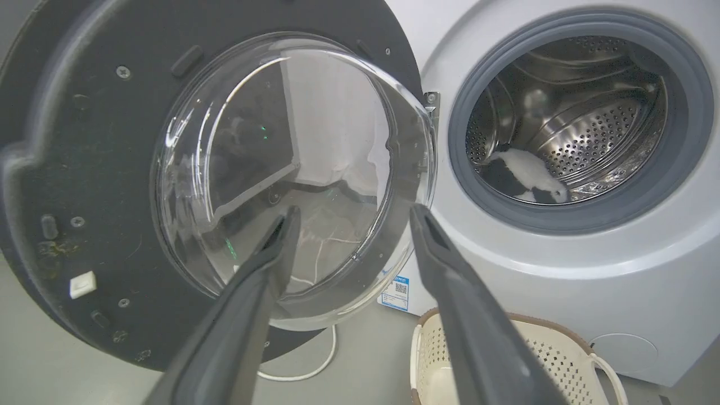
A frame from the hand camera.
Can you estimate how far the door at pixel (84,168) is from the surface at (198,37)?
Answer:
Around 12.1 centimeters.
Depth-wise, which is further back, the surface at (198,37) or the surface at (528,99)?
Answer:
My answer is the surface at (528,99).
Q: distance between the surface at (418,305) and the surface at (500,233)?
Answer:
Just about 27.1 centimeters.
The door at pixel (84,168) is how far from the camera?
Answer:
17.3 centimeters from the camera.
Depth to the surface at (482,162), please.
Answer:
I'd estimate 68.4 centimeters.
